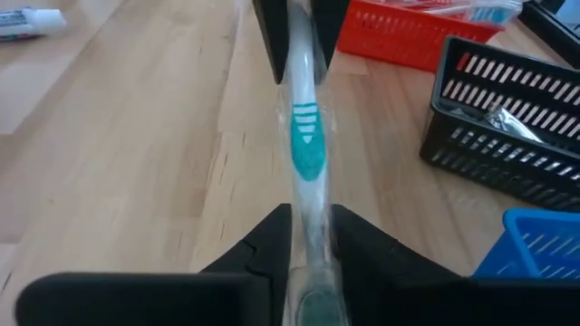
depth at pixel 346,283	86mm.
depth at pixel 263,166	202mm.
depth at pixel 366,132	233mm.
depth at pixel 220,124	225mm.
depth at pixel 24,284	142mm.
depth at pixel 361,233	80mm.
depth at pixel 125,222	167mm.
